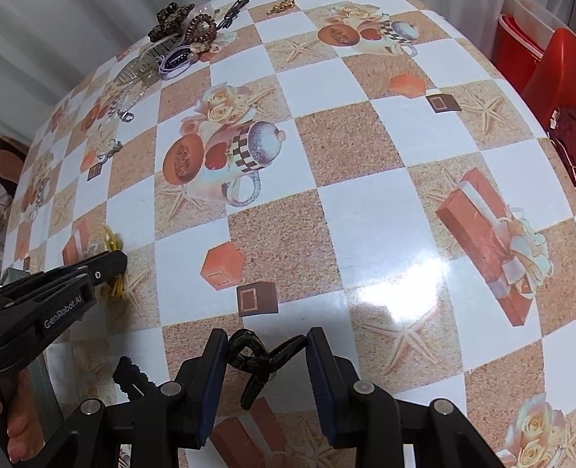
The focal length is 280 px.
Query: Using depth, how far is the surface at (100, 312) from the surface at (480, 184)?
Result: 31.5 centimetres.
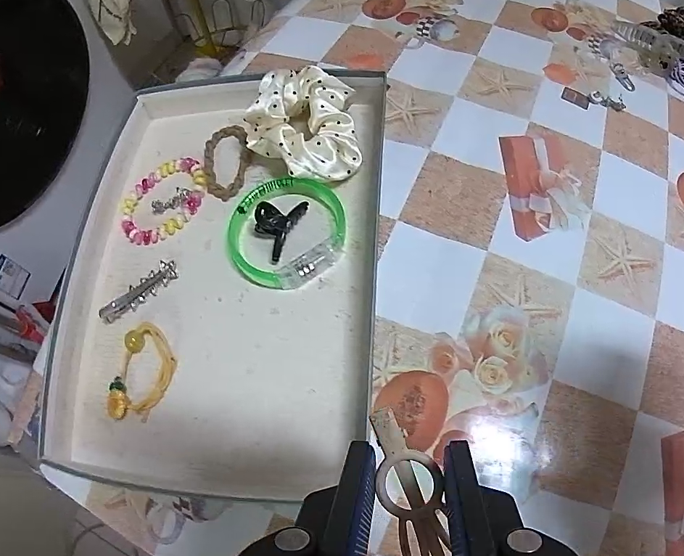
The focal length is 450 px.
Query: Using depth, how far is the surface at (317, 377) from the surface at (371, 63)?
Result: 27.5 centimetres.
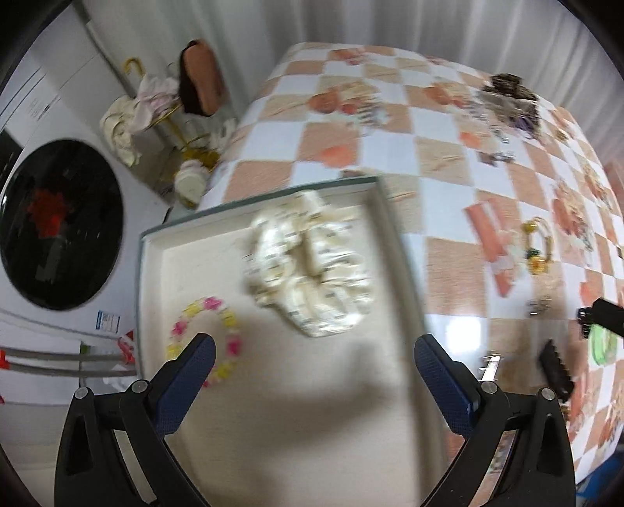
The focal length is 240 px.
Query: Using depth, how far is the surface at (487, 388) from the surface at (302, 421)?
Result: 13.4 centimetres.
